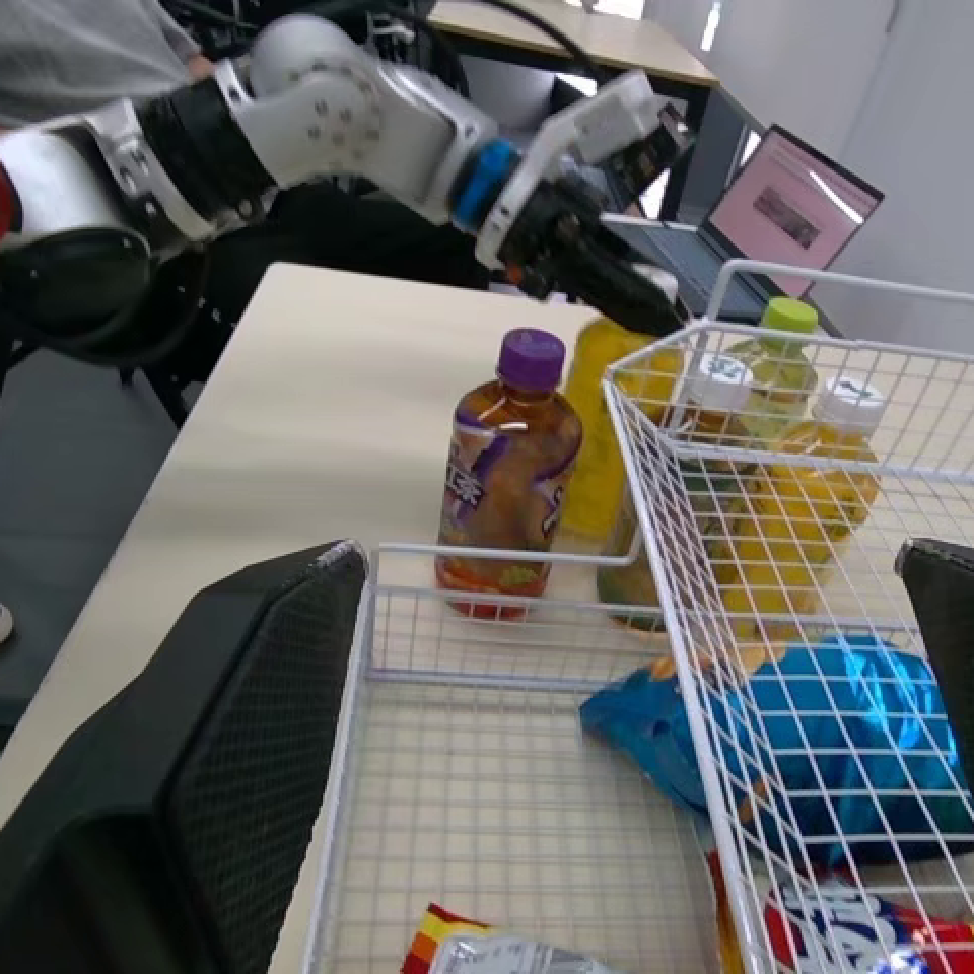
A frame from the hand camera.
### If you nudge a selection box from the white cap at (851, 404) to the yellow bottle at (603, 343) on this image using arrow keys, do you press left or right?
Left

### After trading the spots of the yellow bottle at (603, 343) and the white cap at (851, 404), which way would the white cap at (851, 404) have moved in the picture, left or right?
Left

